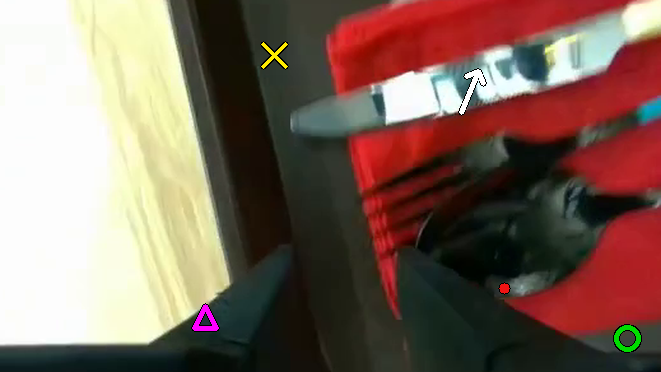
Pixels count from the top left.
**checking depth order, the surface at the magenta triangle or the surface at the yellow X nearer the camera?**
Of the surface at the magenta triangle and the surface at the yellow X, the one in front from the camera's view is the surface at the magenta triangle.

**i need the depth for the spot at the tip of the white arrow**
Measured from the camera, the spot at the tip of the white arrow is 0.134 m away.

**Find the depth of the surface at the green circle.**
In this image, the depth of the surface at the green circle is roughly 0.134 m.

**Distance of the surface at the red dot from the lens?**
The depth of the surface at the red dot is 0.128 m.

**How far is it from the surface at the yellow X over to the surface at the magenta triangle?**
The direct distance between the surface at the yellow X and the surface at the magenta triangle works out to 0.119 m.

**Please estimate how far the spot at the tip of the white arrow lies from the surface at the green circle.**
Measured in 3D, the distance from the spot at the tip of the white arrow to the surface at the green circle is 0.098 m.

